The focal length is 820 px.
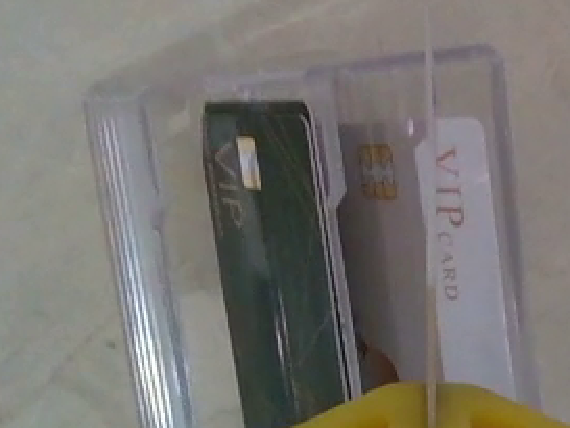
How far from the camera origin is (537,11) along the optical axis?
8.08 inches

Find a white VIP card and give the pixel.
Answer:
[470,320]

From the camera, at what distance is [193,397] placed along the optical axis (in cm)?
21.9

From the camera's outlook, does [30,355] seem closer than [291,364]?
No

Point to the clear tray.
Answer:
(128, 249)

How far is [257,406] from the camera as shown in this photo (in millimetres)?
200

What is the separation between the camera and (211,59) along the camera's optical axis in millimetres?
203

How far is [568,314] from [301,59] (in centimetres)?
10.1

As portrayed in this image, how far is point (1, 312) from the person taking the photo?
0.212 meters

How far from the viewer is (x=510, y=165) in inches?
8.36

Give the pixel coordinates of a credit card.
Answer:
(429, 205)

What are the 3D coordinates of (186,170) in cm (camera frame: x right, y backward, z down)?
(-2.3, -20.8, -1.1)

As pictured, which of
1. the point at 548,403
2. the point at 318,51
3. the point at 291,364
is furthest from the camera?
the point at 548,403

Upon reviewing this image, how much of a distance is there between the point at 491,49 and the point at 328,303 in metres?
0.085

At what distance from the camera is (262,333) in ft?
0.624

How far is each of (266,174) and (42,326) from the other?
7.5cm

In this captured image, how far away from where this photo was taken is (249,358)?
0.653 feet

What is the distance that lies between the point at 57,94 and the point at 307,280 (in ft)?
0.258

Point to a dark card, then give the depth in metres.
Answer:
[272, 291], 0.181 metres

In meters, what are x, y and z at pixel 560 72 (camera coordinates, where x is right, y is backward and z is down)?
(0.073, -0.209, -0.038)
